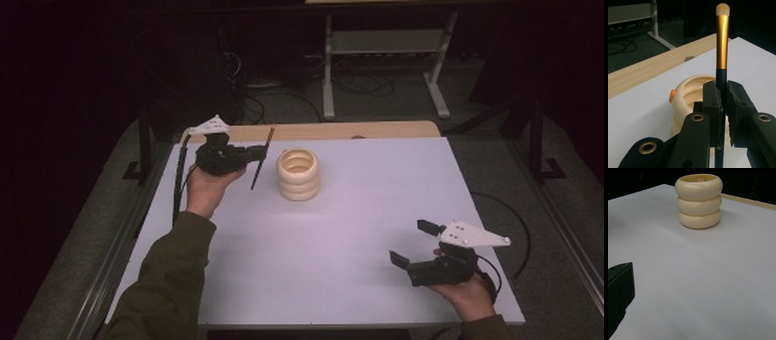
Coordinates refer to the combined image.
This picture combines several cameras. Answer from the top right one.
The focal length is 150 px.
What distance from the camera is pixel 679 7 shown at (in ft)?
8.153

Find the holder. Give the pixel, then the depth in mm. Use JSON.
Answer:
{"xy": [689, 94], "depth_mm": 258}

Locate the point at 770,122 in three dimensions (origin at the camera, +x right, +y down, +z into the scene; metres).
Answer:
(0.034, 0.017, 0.063)

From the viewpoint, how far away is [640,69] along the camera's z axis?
427 millimetres

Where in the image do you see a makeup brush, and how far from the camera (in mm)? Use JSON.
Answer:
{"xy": [721, 42], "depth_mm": 89}

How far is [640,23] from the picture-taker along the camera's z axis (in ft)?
7.069

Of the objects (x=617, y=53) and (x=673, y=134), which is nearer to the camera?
(x=673, y=134)

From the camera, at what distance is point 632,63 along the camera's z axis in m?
1.554

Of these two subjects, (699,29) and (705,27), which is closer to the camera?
(705,27)

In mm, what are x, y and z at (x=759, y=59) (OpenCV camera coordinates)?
(225, -81, 485)

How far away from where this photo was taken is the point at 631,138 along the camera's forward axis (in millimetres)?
262

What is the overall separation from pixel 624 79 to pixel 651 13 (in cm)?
153.8

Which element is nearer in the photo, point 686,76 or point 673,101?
point 673,101

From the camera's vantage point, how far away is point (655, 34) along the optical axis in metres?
1.911

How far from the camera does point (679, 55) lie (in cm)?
49.5

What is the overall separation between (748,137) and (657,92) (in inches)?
11.25

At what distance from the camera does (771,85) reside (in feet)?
1.293

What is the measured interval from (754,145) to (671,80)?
32.0 centimetres

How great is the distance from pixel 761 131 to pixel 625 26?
2.319 meters
